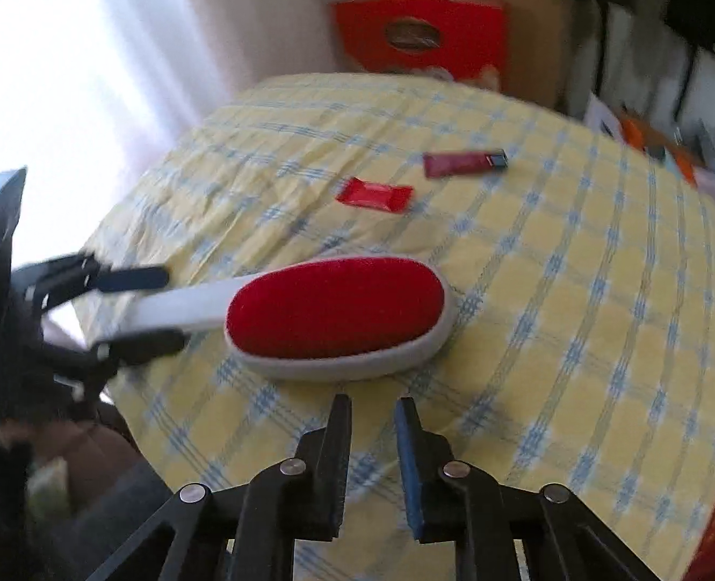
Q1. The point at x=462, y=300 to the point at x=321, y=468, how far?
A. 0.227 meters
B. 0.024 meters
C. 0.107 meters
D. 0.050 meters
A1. C

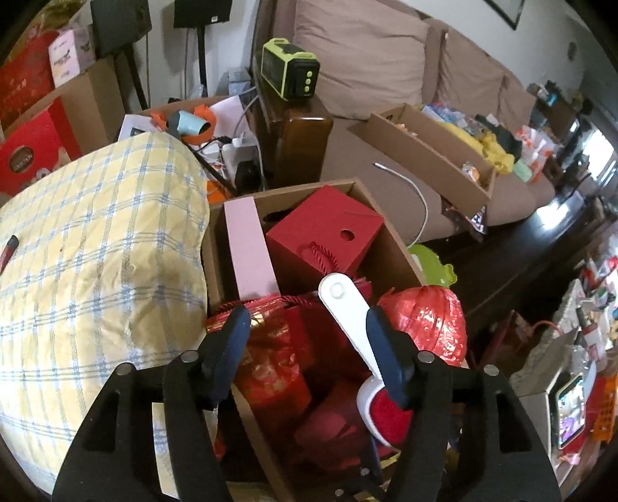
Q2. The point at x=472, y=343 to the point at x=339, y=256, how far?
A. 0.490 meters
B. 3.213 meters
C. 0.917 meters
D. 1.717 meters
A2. C

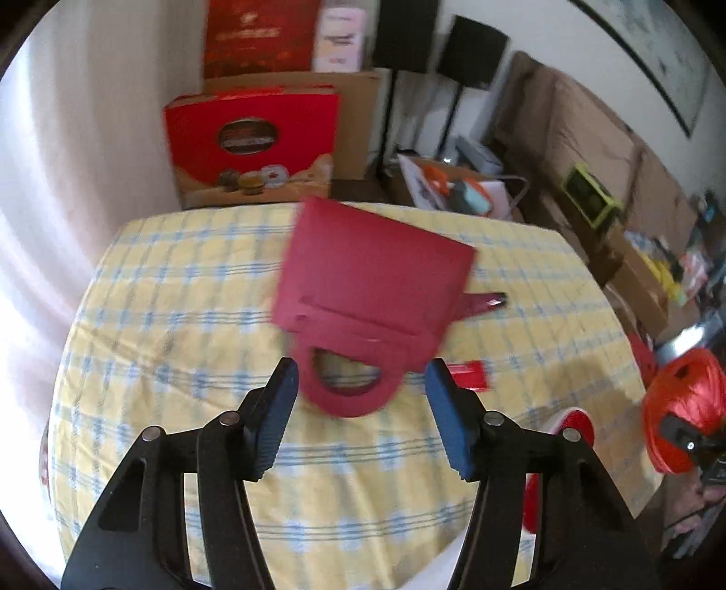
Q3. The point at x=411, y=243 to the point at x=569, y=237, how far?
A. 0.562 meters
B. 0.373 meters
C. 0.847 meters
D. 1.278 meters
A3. A

